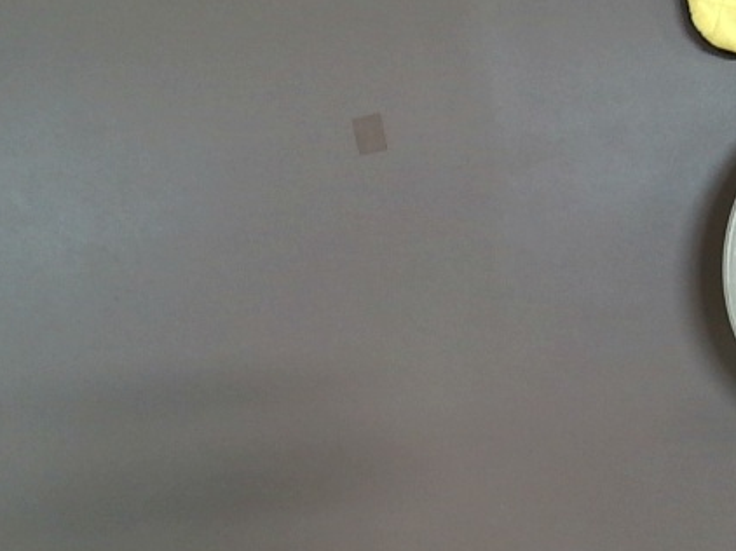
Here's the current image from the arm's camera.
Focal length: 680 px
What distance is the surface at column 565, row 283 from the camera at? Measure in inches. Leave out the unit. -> 21.5
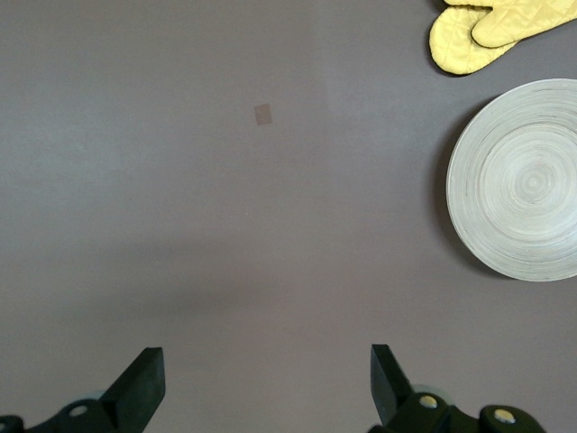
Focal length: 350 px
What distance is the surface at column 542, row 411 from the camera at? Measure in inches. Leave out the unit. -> 23.8
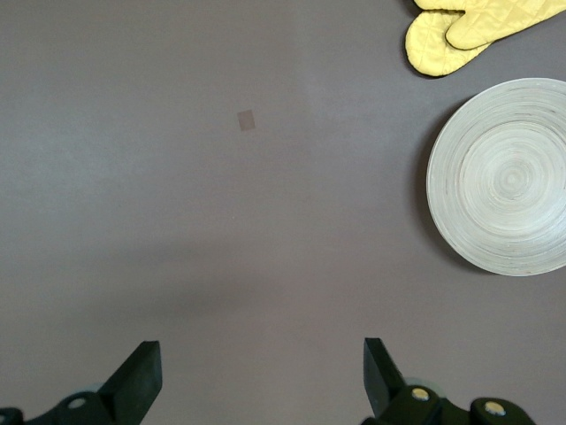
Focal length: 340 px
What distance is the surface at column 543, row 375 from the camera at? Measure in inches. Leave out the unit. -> 23.4
